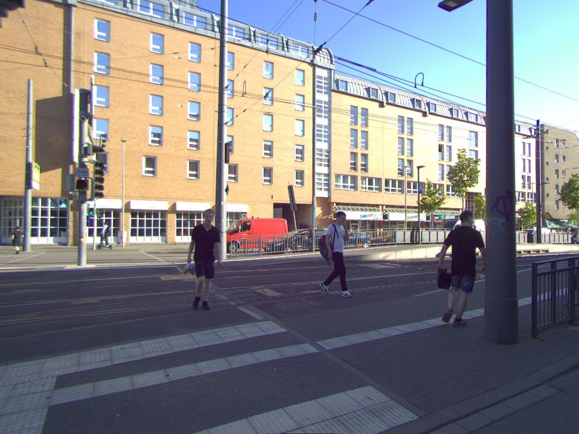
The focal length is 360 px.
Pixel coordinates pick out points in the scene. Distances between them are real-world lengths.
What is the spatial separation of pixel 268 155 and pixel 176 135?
9.47 m

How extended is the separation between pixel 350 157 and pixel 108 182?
91.1 ft

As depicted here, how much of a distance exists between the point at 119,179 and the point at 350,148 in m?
25.6

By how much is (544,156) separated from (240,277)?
7107 centimetres

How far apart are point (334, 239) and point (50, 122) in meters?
31.5

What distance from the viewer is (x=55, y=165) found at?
3033 cm

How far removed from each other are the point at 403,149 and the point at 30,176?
4010 centimetres

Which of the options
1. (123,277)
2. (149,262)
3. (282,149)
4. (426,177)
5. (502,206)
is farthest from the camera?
(426,177)

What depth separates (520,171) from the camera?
59.3 metres

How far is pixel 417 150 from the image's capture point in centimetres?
4843

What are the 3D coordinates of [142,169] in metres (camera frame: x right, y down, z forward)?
(-13.29, -4.12, 33.18)

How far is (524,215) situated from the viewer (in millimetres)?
48525

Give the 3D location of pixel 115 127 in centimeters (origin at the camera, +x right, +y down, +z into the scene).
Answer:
(-1519, -755, 3214)

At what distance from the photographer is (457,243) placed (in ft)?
16.1

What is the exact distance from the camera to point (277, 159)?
3907 cm

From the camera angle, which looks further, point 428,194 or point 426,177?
point 426,177

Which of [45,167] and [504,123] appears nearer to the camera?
[504,123]

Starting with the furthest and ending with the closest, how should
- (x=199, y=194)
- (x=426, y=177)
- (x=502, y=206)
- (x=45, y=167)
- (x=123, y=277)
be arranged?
(x=426, y=177) > (x=199, y=194) > (x=45, y=167) > (x=123, y=277) > (x=502, y=206)

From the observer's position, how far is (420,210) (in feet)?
157

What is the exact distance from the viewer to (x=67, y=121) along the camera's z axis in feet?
101

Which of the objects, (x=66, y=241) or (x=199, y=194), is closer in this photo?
(x=66, y=241)

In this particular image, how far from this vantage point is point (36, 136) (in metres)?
29.8

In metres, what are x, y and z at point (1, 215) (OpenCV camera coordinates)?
(-23.79, -0.15, 30.89)
